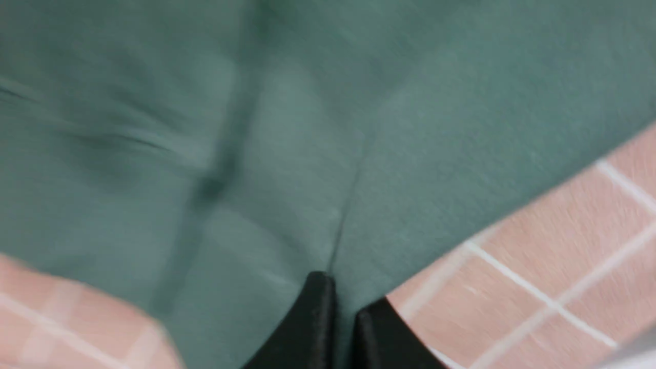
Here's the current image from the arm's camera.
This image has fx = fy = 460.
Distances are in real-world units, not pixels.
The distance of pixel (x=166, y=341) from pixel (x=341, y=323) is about 13.5 centimeters.
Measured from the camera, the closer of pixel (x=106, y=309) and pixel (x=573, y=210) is pixel (x=573, y=210).
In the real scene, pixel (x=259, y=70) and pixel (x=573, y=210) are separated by 11.3 centimeters, point to point.
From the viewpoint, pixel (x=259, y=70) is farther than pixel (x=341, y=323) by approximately 4.3 centimeters.
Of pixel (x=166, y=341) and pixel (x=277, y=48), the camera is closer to pixel (x=277, y=48).
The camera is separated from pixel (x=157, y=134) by 15.2 centimeters.
